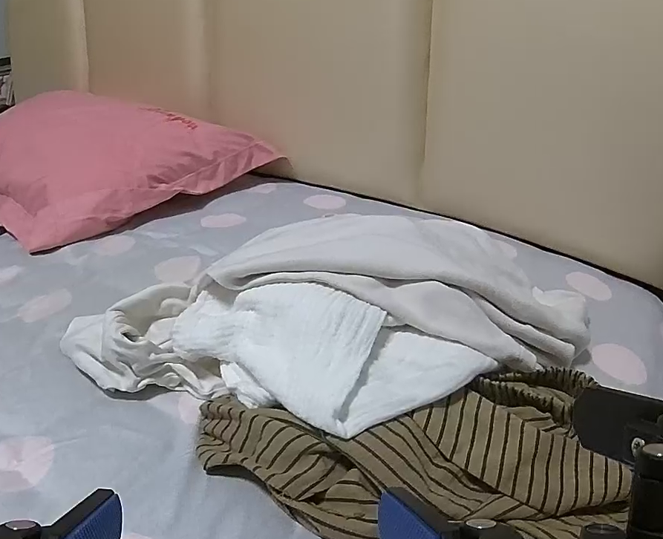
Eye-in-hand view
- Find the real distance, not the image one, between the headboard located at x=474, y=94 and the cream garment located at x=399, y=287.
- around 47.6 cm
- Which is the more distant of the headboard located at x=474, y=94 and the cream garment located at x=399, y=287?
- the headboard
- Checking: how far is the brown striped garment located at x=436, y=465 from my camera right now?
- around 33.6 cm
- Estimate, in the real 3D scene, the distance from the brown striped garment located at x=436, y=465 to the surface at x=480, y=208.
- around 58.3 cm
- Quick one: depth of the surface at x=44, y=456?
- around 36.6 cm
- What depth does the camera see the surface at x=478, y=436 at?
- around 34.8 cm
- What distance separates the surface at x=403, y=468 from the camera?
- around 32.0 cm
